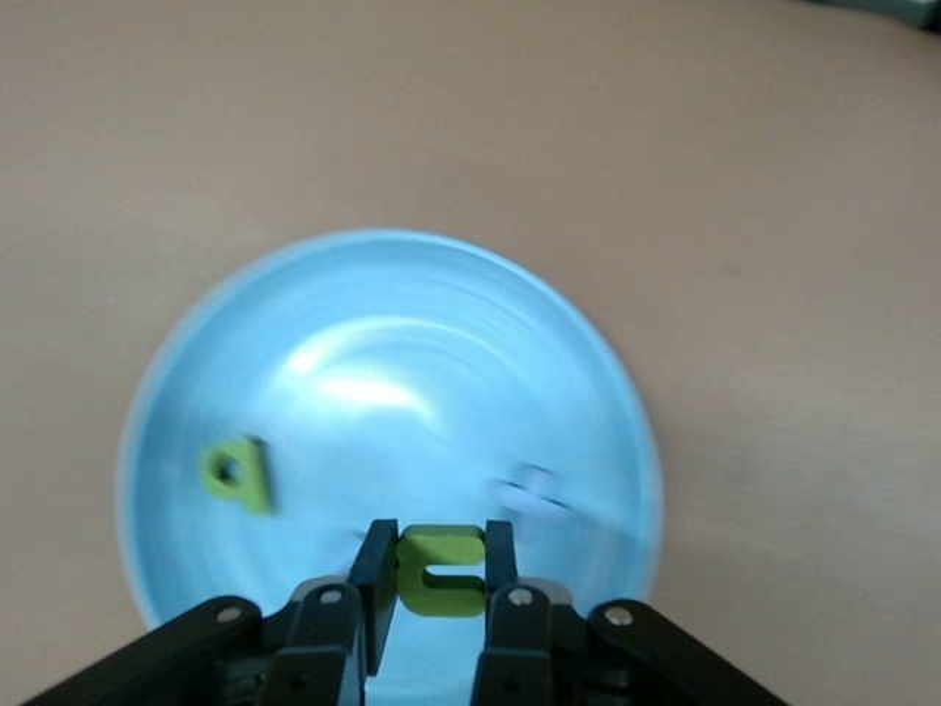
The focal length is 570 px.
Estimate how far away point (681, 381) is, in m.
0.233
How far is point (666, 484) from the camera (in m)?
0.231
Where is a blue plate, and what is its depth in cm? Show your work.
Pixel: (416, 383)
Opposite edges: (126, 432), (644, 416)
Size in pixels = √((644 - 126)² + (432 - 416)²) = 518 px
Physical size ≈ 19.5 cm
Depth = focal length × physical size / size in pixels = 570 × 19.5 / 518 = 21.5 cm
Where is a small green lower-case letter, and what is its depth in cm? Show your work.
Pixel: (427, 544)
Opposite edges: (441, 525), (441, 615)
Size in pixels = 615 - 525 = 90 px
Physical size ≈ 2.3 cm
Depth = focal length × physical size / size in pixels = 570 × 2.3 / 90 = 14.6 cm
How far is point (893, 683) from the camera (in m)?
0.224
